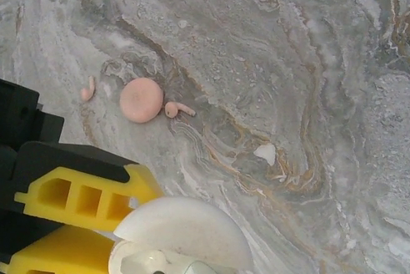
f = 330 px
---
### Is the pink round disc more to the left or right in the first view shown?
left

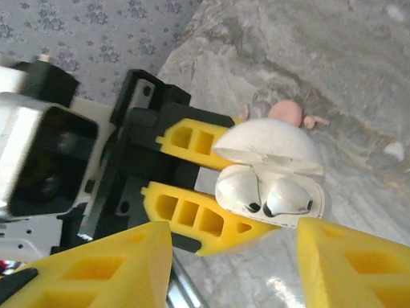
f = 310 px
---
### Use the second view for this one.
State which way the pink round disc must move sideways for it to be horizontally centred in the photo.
left

